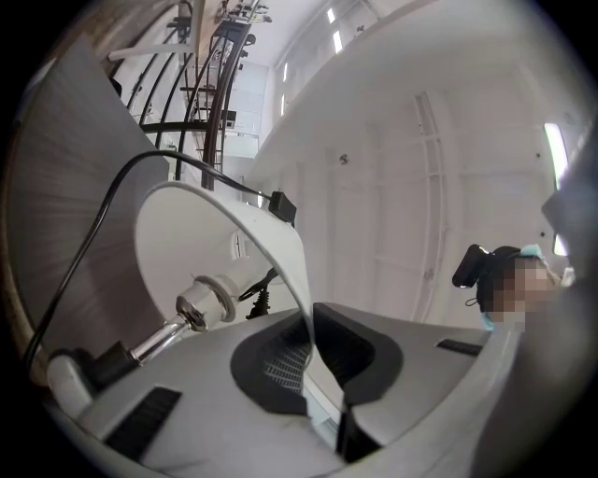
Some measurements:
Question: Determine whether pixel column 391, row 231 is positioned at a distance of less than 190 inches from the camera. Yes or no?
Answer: Yes

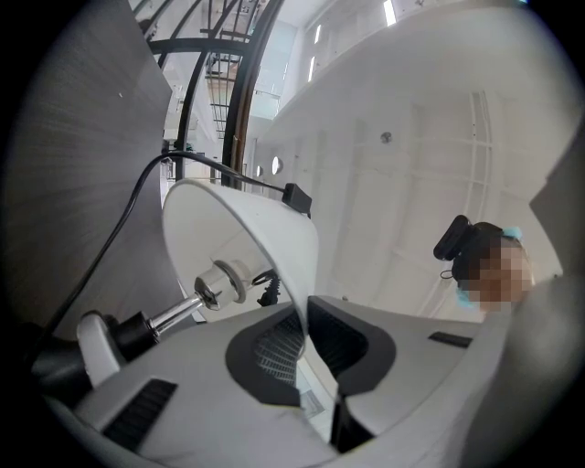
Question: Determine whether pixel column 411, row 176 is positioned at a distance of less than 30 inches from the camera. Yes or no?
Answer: No

